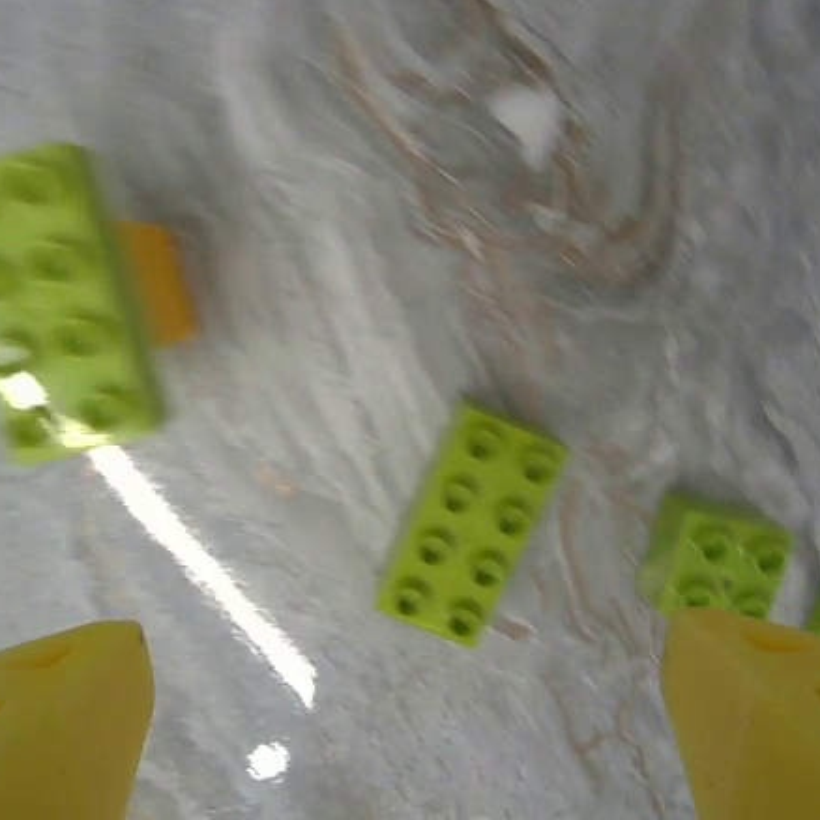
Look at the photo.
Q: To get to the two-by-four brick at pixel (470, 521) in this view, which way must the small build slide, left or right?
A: Right.
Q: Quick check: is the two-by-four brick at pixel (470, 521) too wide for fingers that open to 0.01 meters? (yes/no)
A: Yes.
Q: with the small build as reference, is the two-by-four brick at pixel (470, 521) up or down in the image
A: Down.
